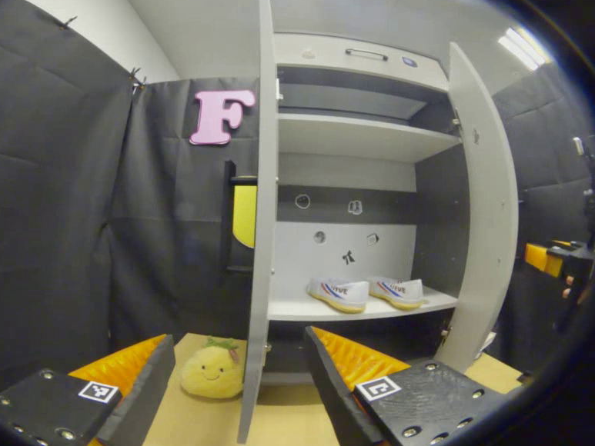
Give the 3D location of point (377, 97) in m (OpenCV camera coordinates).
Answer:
(0.274, -0.426, 0.645)

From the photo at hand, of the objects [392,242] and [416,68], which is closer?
[416,68]

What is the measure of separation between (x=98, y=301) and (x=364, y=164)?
4.139 feet

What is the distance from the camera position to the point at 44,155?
46.4 centimetres

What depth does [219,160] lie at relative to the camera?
3.564ft

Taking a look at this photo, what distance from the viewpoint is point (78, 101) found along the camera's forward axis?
57.4 centimetres

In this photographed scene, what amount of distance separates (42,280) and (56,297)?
106mm

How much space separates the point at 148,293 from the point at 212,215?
533mm

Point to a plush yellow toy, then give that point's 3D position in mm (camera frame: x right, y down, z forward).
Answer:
(212, 371), at (-216, 510, 577)

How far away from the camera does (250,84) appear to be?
1.118 m

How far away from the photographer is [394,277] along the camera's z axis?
0.815 m

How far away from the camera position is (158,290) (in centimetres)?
98.3

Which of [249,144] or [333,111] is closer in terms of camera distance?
[333,111]

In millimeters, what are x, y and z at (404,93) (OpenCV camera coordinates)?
(350, -421, 595)

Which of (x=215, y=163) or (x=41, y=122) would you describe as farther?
(x=215, y=163)

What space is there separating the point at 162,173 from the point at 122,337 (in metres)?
1.009

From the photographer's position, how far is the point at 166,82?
1.036 meters

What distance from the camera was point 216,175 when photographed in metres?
1.082
